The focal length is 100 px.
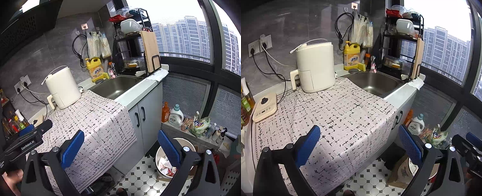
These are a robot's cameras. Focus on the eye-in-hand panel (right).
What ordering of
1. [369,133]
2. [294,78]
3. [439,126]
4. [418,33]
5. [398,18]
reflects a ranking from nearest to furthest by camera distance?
[369,133], [294,78], [418,33], [398,18], [439,126]

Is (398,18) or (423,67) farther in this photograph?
(423,67)

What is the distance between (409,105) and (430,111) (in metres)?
0.36

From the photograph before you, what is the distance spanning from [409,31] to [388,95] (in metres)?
0.51

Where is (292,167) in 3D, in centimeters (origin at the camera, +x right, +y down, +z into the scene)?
(-4.7, 4.8, 4.2)

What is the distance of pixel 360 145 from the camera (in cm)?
29.3

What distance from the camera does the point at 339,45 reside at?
2.259ft

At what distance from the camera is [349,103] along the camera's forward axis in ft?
1.45

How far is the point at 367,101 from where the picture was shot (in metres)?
0.45

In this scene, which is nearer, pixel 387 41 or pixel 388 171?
pixel 387 41

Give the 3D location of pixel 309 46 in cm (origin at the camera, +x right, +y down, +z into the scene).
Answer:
(-23.4, -23.6, 35.9)

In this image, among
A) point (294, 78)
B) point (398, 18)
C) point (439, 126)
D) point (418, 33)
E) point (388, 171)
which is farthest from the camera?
point (388, 171)

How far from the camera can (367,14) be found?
68.6 centimetres

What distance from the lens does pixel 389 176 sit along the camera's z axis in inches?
33.07

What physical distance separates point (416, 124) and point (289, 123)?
104.3 cm

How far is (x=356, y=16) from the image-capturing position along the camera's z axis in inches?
23.79

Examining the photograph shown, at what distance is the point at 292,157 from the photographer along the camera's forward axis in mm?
52

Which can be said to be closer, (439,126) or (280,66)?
(280,66)

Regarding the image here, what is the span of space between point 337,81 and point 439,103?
3.011ft

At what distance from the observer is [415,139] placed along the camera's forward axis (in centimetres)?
8.1

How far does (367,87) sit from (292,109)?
0.61 metres

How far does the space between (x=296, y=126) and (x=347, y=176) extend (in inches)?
13.47

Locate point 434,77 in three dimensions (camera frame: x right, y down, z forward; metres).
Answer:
(0.639, -0.177, 0.671)
